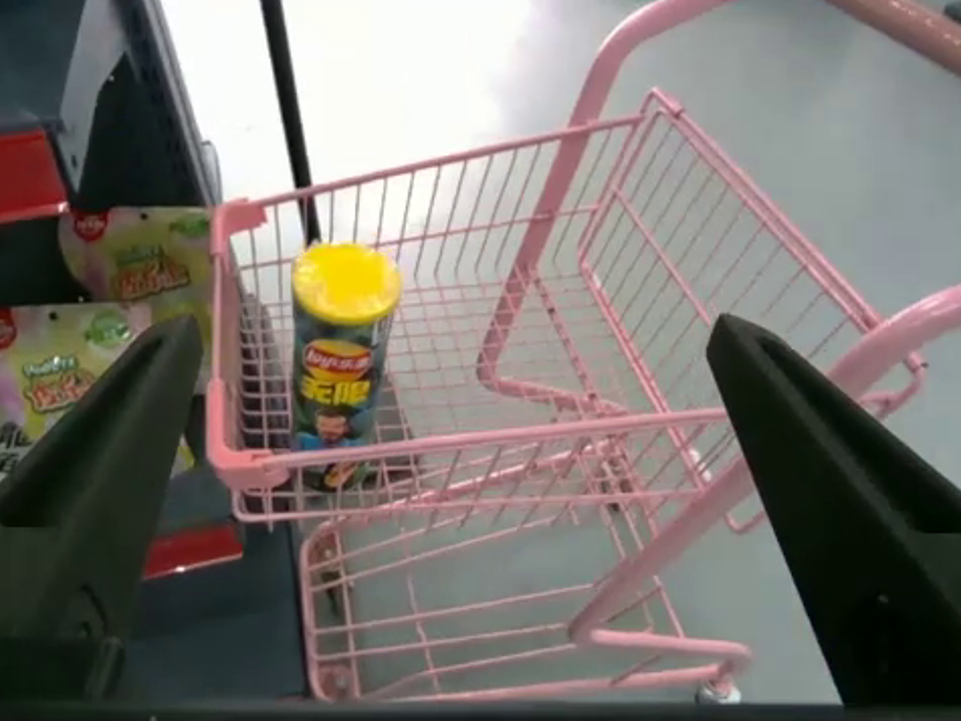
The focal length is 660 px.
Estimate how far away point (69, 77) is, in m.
0.36
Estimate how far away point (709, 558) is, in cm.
117.6
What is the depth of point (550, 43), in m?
2.52
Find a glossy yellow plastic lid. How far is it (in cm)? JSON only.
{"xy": [344, 273], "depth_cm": 41.1}
